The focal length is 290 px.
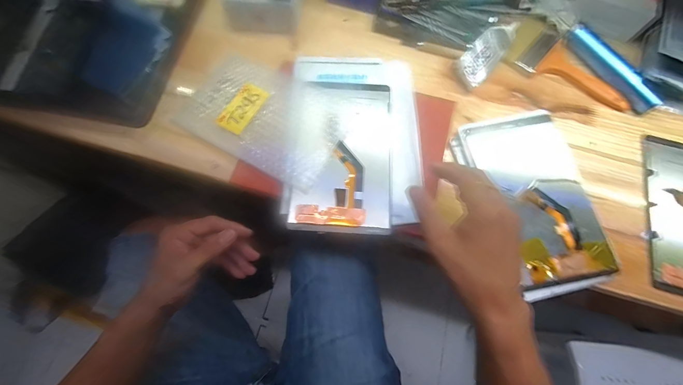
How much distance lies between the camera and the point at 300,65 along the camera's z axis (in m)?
0.395

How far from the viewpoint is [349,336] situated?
415mm

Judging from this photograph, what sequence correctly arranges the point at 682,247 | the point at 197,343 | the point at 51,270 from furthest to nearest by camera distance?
1. the point at 51,270
2. the point at 197,343
3. the point at 682,247

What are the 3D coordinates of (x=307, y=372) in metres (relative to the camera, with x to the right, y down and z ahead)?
(-0.050, 0.260, 0.418)

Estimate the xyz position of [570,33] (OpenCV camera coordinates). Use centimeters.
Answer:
(32.5, -22.5, 41.0)

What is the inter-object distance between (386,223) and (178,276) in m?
0.224

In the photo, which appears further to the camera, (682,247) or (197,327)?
(197,327)

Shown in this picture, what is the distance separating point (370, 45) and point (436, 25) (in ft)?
0.334

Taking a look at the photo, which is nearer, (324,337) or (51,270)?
(324,337)

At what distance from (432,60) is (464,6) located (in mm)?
102

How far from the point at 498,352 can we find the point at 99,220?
95.1 centimetres

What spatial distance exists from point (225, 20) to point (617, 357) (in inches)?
34.73

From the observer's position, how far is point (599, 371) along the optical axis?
542 mm

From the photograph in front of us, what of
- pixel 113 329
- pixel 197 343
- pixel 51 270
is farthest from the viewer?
pixel 51 270

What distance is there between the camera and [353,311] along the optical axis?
1.394 feet

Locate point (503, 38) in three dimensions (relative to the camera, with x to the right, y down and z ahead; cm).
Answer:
(22.6, -21.4, 40.2)

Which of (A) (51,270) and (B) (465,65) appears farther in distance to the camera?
(A) (51,270)

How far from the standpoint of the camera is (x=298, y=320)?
1.472 ft

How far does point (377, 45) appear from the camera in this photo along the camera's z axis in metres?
0.426

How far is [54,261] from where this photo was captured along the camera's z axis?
0.736 m

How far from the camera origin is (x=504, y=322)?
0.228 meters

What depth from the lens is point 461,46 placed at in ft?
1.360

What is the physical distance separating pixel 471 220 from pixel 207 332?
0.438 metres
